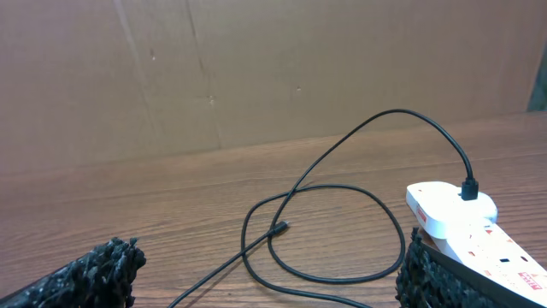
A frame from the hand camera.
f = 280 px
1. How far does point (99, 77) lie from the point of view of this shot?
[a] 35cm [b] 60cm
b
2. Depth-wise, point (47, 141) or point (307, 289): which comes first?
[a] point (307, 289) [b] point (47, 141)
a
3. So is point (132, 115) further from the camera than 30cm, would you say?
[a] Yes [b] No
a
4. How far away from the viewer does point (232, 127) sit?
[a] 31cm [b] 64cm
b
5. Could you check if point (321, 181) is closer to the camera than 20cm?
[a] No [b] Yes
a
6. What distance separates point (82, 288) from the camera?
[a] 2cm [b] 4cm [c] 12cm [d] 7cm
d
7. Can you measure point (307, 289) to point (82, 288)?
[a] 37cm [b] 26cm
b
